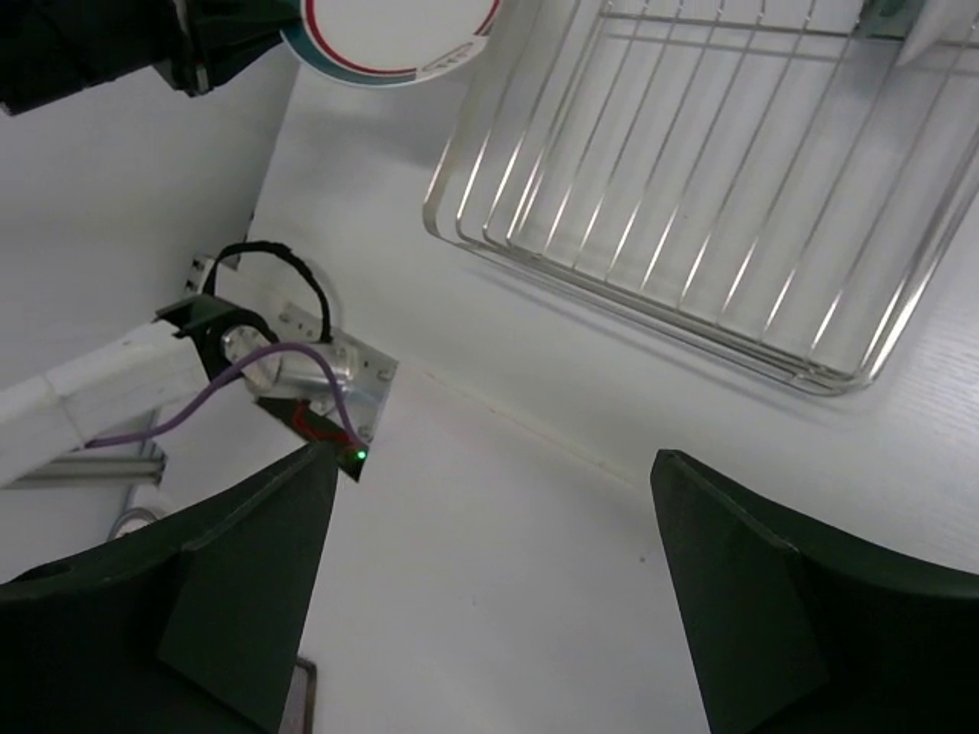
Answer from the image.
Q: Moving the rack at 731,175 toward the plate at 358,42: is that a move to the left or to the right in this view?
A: left
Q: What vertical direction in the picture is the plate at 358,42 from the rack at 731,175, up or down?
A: up
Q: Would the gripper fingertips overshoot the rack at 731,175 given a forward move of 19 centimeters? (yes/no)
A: No.
